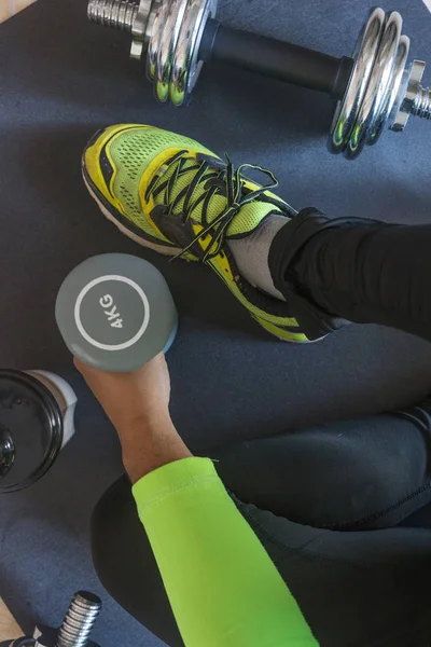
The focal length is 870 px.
Operator: how wide the gray dumbbell @ <115, 313> is in centimetres? Roughly is fine. Spell it out.
Robot: Ten centimetres.
Operator: Tell me how wide the yellow running shoe is. Answer in centimetres. Roughly is fine. Spell it out.
Robot: Ten centimetres.
Operator: Estimate the black barbell grip @ <276, 58>'s real width, not how big it looks in the image. Answer in centimetres. Roughly is fine. Spell it out.
Robot: Three centimetres.
Operator: Give me the longest visible dimension of the black barbell grip @ <276, 58>. Answer in centimetres. Roughly is fine. Spell it out.
Robot: Thirteen centimetres.
Operator: If I'm looking through this camera, how far away is the black barbell grip @ <276, 58> in centimetres? Roughly is fine. Spell it out.
Robot: Seventy-five centimetres.
Operator: I need the length of the yellow running shoe. Answer in centimetres. Roughly is fine. Spell it out.
Robot: Twenty-six centimetres.
Operator: How far away does the gray dumbbell @ <115, 313> sit from the point where this was shot in centimetres? Roughly is fine. Spell it out.
Robot: Seventy-two centimetres.
